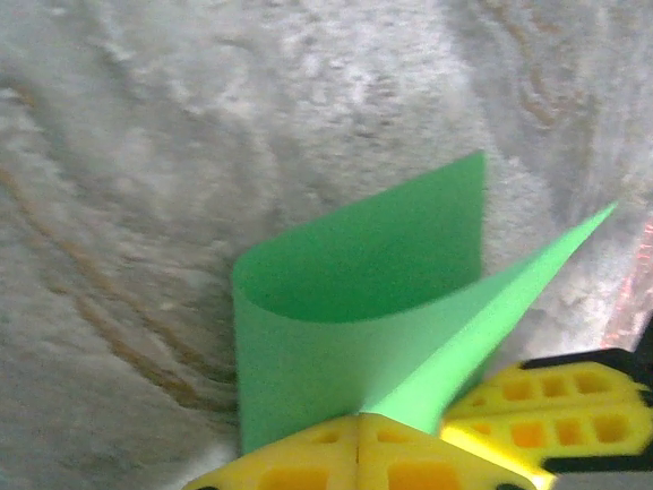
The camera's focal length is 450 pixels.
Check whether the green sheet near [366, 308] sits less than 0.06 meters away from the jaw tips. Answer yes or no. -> Yes
